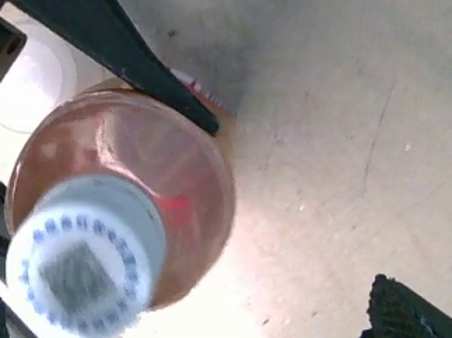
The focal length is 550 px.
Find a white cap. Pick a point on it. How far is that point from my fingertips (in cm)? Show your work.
Where the fingertips would meet: at (187, 311), depth ≈ 9.6 cm
White cap: at (87, 254), depth ≈ 10.5 cm
Ahead = object depth - fingertip depth = 10.5 - 9.6 = 0.9 cm
Right of the fingertips ≈ -1.9 cm
Down from the fingertips ≈ -0.8 cm
Distance = sqrt(ahead^2 + right^2 + down^2) = sqrt(0.9^2 + (-1.9)^2 + (-0.8)^2) = 2.2 cm
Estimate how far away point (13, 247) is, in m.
0.106
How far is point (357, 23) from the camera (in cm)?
27.1
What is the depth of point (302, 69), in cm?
27.8
